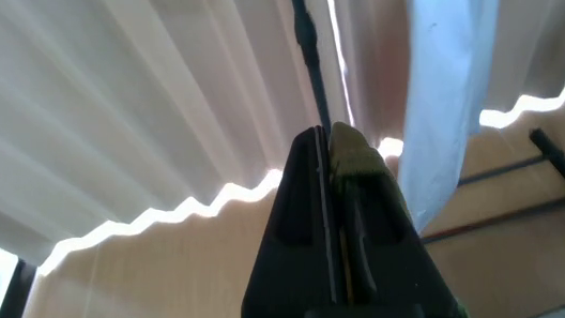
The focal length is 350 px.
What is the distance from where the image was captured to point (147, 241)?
128.7 centimetres

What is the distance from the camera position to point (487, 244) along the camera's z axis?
0.975 metres

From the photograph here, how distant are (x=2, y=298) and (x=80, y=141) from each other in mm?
765

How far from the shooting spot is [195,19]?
72.6 cm

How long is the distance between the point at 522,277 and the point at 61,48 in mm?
1257

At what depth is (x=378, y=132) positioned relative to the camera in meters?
1.168

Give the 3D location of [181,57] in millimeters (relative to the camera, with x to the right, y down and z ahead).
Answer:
(-226, -230, 790)

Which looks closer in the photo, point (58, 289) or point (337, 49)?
point (337, 49)

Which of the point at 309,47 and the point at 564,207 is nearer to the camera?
the point at 309,47

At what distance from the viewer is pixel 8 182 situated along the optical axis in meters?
1.018

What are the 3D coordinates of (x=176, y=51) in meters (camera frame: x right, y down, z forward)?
(-0.234, -0.238, 0.777)

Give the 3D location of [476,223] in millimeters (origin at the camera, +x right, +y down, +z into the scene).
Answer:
(587, 194, 1009)

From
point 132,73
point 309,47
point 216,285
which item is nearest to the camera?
point 309,47

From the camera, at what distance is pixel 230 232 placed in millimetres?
1208

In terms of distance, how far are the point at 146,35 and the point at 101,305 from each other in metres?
0.956

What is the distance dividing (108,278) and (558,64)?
1.619m

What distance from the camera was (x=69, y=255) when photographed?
135.8 centimetres

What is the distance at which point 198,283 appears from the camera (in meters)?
1.148

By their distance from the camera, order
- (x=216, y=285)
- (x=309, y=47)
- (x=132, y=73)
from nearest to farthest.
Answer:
(x=309, y=47), (x=132, y=73), (x=216, y=285)

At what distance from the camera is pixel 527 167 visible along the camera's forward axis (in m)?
1.062

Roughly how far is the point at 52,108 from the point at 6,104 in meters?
0.090

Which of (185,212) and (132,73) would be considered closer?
(132,73)

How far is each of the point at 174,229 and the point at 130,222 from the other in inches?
6.30
